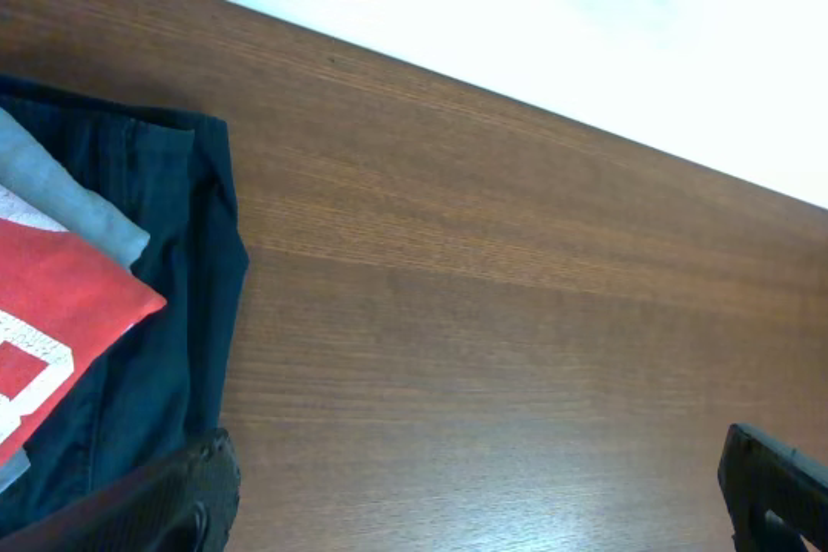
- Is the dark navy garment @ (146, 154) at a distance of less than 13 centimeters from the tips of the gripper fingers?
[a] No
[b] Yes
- a
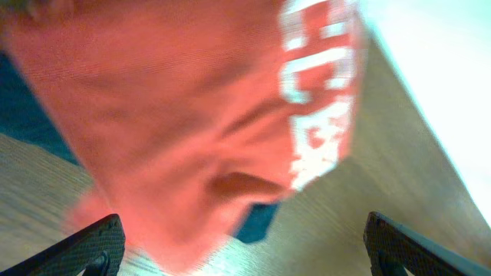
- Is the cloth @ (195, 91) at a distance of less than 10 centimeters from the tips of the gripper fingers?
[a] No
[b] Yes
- b
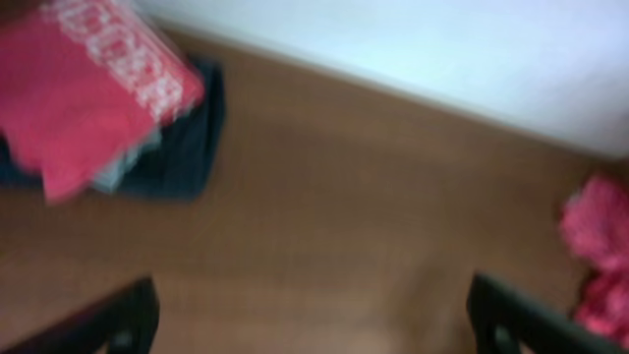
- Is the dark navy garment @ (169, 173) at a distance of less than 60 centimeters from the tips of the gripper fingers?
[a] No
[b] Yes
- b
